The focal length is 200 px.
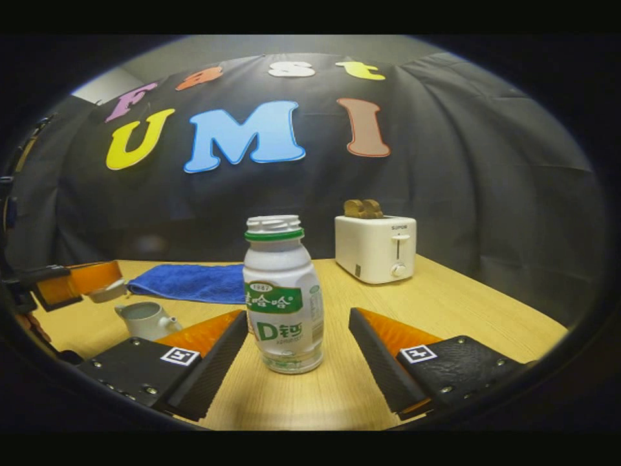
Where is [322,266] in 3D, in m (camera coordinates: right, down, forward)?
(0.032, 0.098, 0.500)

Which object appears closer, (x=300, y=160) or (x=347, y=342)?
(x=347, y=342)

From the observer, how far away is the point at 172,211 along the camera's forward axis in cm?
52.3

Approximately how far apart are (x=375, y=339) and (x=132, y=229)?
34.15 inches

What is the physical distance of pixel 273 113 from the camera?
486 millimetres

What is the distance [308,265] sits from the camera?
14.3 cm

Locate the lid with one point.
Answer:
(106, 292)

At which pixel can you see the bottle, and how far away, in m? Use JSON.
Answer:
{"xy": [281, 294], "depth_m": 0.127}

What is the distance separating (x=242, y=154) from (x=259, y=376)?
589 mm

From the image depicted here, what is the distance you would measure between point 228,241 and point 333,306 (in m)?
0.40

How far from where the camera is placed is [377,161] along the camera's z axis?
55.1 cm

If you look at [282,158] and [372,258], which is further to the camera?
[282,158]

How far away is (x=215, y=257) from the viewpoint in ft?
1.87

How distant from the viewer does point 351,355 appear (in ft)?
0.58

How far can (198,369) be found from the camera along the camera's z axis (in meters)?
0.05

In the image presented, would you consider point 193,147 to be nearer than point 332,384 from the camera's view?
No

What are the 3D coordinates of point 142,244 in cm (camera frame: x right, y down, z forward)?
(-64.4, 3.3, 54.2)

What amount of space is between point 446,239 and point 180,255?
0.94 meters

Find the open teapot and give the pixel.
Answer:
(145, 319)

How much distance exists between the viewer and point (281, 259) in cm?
13.1
